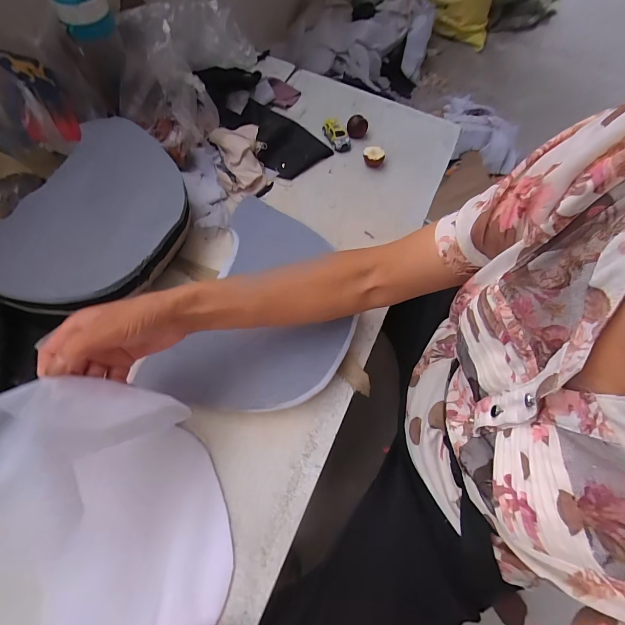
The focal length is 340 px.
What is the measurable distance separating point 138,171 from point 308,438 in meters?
0.407

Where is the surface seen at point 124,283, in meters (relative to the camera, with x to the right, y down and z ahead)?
(-0.217, -0.033, 0.397)

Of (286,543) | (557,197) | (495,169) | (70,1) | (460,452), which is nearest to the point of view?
(557,197)

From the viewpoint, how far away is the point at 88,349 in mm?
271

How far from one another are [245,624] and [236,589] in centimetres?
2.8

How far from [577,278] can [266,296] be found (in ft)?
0.796

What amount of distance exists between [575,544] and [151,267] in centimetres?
45.6

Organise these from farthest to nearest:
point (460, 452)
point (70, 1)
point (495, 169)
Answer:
point (495, 169) > point (70, 1) > point (460, 452)

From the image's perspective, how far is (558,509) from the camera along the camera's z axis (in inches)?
8.31

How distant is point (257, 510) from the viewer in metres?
0.366

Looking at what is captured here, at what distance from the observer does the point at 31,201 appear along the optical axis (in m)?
0.419

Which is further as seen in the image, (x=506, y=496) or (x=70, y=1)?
(x=70, y=1)

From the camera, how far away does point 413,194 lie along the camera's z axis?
1.834ft

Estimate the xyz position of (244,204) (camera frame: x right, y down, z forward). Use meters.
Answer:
(-0.097, -0.154, 0.490)

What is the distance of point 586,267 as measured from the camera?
0.694ft

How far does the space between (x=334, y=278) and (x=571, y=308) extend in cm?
19.6

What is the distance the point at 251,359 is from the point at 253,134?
37.4 cm

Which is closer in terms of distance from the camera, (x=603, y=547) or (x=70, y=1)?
(x=603, y=547)

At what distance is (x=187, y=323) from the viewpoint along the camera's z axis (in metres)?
0.317

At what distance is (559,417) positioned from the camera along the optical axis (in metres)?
0.220

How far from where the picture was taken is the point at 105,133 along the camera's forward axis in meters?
0.460

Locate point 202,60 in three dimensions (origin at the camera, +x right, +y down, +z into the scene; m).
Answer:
(-0.178, -0.408, 0.556)

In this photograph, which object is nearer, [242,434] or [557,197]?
[557,197]
